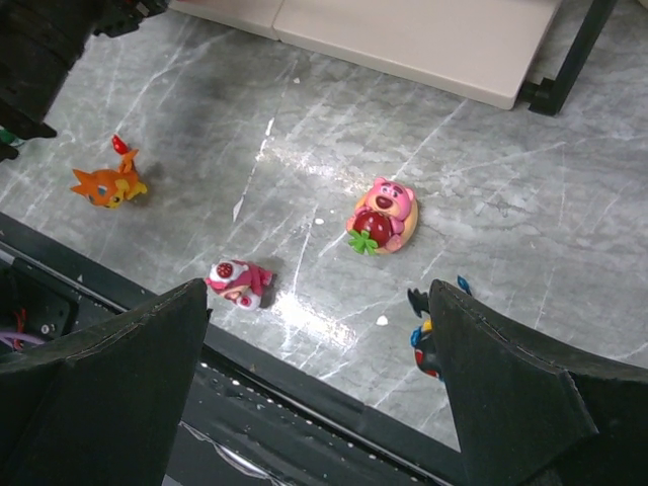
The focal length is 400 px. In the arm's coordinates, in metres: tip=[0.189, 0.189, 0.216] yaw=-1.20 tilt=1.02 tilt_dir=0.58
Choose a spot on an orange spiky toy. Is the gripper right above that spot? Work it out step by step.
Orange spiky toy: pixel (106, 187)
Where the gripper would land: (401, 286)
Gap right in the image ≈ -0.273 m
Gap up in the image ≈ 0.093 m
Image right, in the arm's axes = (cos(yaw), sin(yaw)) = (cos(-1.20), sin(-1.20)) = (0.362, -0.932)
Image up, in the arm's axes = (-sin(yaw), cos(yaw)) = (0.932, 0.362)
Move = gap right * image right + gap up * image up = -0.273 * (0.362, -0.932) + 0.093 * (0.932, 0.362) = (-0.012, 0.288) m
Target = tip + move = (0.189, 0.189) + (-0.012, 0.288) = (0.177, 0.477) m
Distance to move = sqrt((-0.012)^2 + 0.288^2) = 0.288 m
Lined up (within 0.02 m)? 0.288 >= 0.02, so no
